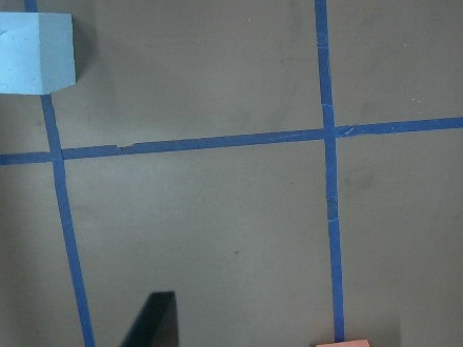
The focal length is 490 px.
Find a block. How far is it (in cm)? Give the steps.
Location: (25, 49)
Edges: (19, 93), (21, 13)
Size in pixels = √((21 − 19)² + (93 − 13)²) = 80 px
Physical size ≈ 5.8 cm
Distance = focal length × physical size / size in pixels = 490 × 5.8 / 80 = 35.5 cm
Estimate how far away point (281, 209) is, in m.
0.451
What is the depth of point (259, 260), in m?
0.461
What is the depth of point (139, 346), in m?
0.115
